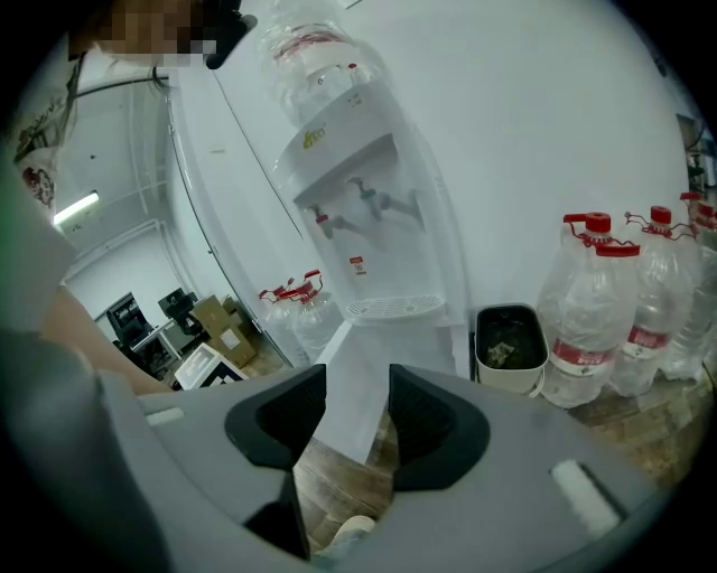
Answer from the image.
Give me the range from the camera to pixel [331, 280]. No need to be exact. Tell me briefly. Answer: It's roughly 42 cm from the lens.
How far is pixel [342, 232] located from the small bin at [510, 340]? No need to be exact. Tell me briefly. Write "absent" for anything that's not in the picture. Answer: It's about 59 cm.
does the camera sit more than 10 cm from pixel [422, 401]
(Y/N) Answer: N
